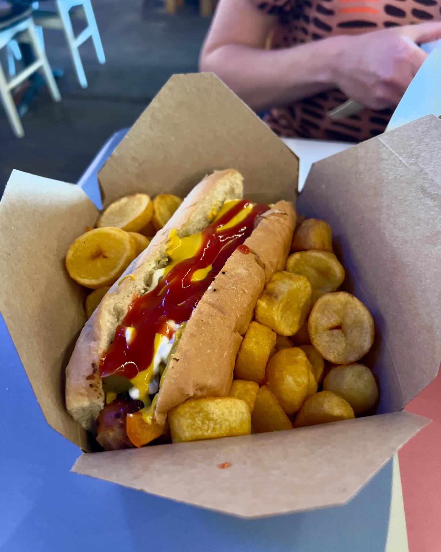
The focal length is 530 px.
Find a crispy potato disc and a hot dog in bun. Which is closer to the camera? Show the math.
Crispy potato disc: at (210, 419), depth ≈ 24.4 cm
Hot dog in bun: at (178, 313), depth ≈ 27.9 cm
Depths: 24.4 < 27.9
Closer: crispy potato disc
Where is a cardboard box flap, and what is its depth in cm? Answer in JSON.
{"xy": [263, 467], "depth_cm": 21.6}
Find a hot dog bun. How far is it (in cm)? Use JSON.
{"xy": [207, 317], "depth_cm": 27.7}
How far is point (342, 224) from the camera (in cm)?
33.6
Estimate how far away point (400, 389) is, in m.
0.27
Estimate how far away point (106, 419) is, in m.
0.26
